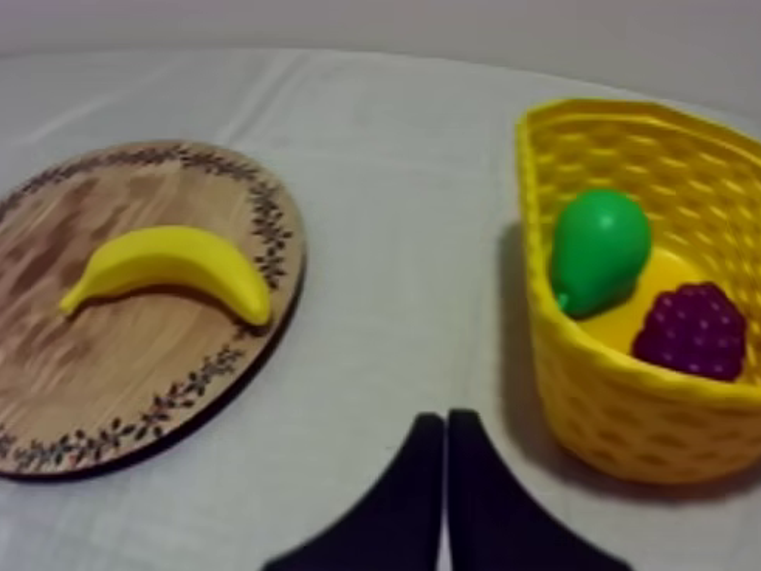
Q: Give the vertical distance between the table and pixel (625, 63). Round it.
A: Relative to the table, the height of pixel (625, 63) is 3 centimeters.
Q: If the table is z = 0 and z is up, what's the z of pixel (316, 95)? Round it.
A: Relative to the table, the height of pixel (316, 95) is 0 centimeters.
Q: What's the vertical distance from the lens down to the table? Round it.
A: The lens's height over the table is 27 centimeters.
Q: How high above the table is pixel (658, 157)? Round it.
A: Pixel (658, 157) is 7 centimeters above the table.
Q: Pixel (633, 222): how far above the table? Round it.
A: Pixel (633, 222) is 5 centimeters above the table.
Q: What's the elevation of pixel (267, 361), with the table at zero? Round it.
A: Measured up from the table, pixel (267, 361) is at 0 centimeters.
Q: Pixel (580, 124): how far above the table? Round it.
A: Relative to the table, the height of pixel (580, 124) is 9 centimeters.
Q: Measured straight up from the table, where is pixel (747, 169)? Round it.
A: Pixel (747, 169) is 8 centimeters above the table.
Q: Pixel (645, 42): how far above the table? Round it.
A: Relative to the table, the height of pixel (645, 42) is 5 centimeters.
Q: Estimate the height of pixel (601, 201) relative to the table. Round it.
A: Pixel (601, 201) is 6 centimeters above the table.
